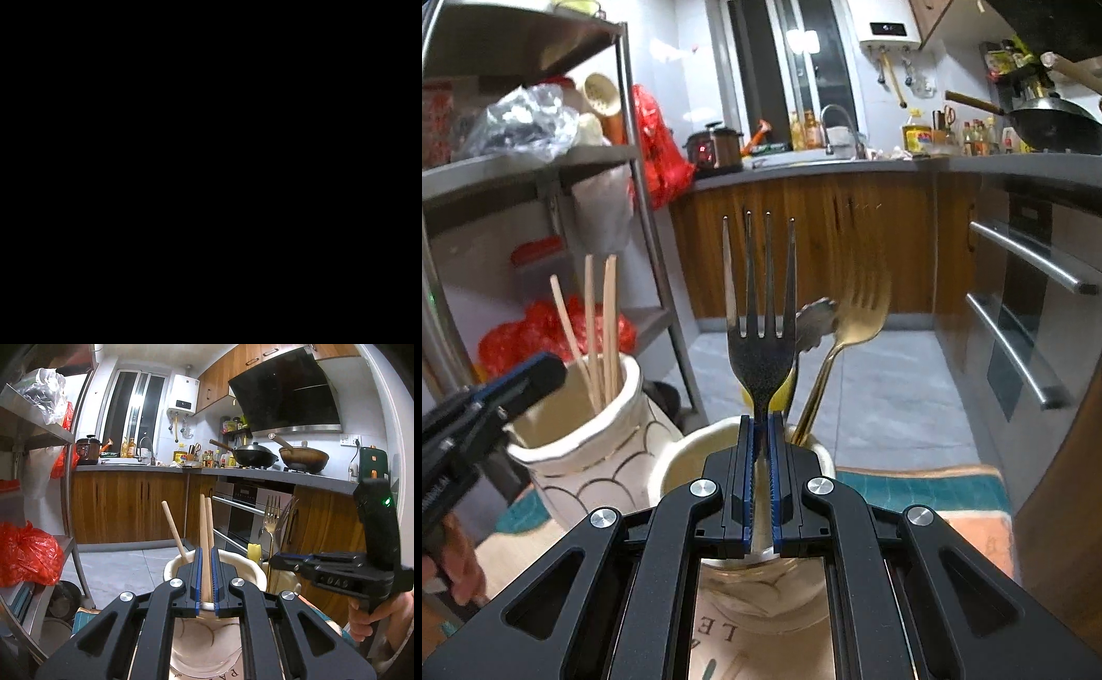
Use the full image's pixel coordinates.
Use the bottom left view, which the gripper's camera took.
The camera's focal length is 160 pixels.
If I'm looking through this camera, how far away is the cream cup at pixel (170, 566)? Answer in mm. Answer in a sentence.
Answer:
The camera sees the cream cup at pixel (170, 566) at a depth of 124 millimeters.
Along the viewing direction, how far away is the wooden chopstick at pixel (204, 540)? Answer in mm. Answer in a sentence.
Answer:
The estimated depth of the wooden chopstick at pixel (204, 540) from the camera is 130 millimeters.
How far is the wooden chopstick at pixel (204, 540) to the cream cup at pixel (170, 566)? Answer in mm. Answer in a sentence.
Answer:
From the wooden chopstick at pixel (204, 540) to the cream cup at pixel (170, 566) it is 35 millimeters.
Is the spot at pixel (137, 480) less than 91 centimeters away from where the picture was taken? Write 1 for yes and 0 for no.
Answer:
0
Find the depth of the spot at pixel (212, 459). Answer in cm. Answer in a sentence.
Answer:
In this image, the depth of the spot at pixel (212, 459) is roughly 176.0 centimeters.
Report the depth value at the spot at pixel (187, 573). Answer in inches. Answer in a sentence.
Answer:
The distance between the lens and the spot at pixel (187, 573) is 3.6 inches.
